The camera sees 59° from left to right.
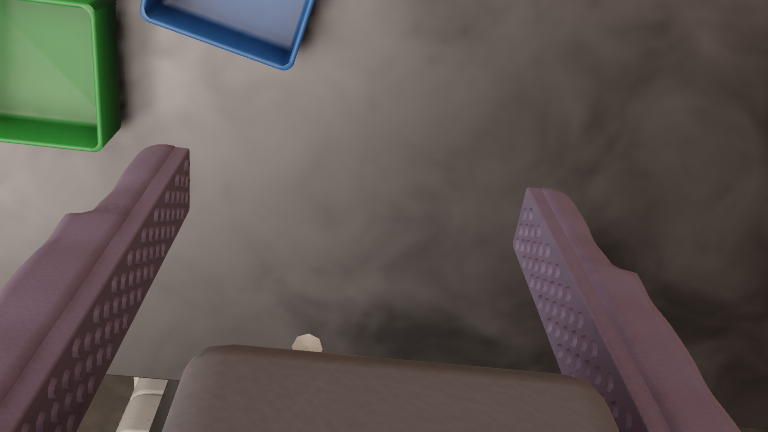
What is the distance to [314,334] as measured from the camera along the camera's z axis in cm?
41.7

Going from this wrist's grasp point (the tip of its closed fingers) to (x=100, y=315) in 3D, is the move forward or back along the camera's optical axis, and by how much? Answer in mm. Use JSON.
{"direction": "back", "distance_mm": 63}

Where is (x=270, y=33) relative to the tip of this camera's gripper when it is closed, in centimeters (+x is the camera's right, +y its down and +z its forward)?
(-4.8, -8.4, 16.1)

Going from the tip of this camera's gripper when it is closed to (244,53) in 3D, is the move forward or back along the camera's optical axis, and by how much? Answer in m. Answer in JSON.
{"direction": "forward", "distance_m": 0.139}

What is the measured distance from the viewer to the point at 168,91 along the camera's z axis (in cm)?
34.5

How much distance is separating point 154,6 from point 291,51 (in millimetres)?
65

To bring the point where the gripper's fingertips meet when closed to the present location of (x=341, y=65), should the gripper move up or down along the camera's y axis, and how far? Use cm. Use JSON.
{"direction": "up", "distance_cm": 7.1}

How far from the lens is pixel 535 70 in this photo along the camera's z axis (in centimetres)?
34.5

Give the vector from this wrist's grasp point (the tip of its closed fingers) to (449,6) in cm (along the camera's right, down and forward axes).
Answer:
(3.8, -9.6, 16.1)

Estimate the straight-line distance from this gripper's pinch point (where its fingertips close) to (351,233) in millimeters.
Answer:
218

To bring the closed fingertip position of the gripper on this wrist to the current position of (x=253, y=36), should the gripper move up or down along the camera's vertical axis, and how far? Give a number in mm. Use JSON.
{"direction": "up", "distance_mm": 82}

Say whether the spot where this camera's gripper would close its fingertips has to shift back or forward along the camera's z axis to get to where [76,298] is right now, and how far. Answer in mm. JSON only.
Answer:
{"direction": "back", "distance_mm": 64}

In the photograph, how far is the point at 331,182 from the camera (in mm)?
370

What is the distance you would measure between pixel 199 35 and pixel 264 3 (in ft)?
0.125

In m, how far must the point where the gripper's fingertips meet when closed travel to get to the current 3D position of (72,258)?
0.073

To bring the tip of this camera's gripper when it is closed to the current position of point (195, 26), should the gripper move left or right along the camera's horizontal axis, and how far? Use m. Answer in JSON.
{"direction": "left", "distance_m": 0.079}

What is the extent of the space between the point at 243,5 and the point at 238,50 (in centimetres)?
3.1

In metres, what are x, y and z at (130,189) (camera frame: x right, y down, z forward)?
(-0.051, -0.005, 0.138)

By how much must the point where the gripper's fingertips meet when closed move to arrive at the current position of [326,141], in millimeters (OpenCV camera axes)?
(-24, -35, 191)

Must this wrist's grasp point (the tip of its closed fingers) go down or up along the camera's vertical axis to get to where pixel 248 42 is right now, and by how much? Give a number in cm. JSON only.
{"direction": "up", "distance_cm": 7.7}
